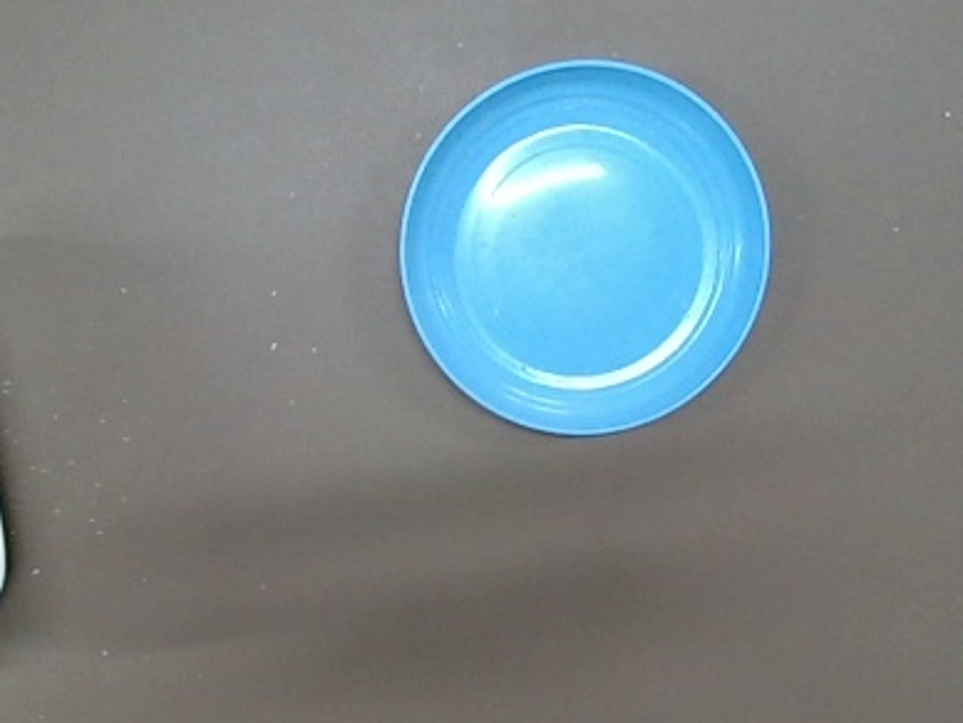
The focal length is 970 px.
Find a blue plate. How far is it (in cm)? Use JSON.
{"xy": [586, 234], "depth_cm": 52.9}
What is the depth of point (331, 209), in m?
0.536
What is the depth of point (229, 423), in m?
0.556
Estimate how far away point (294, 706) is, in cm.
58.2
